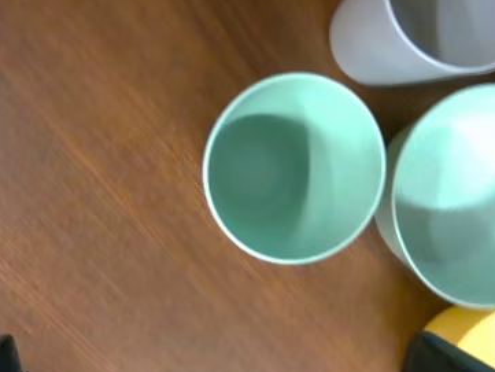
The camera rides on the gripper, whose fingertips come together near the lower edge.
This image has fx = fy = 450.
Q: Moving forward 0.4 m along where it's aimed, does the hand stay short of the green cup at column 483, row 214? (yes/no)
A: no
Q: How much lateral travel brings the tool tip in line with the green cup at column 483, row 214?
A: 0.169 m right
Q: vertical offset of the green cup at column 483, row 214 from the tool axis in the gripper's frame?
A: 0.061 m down
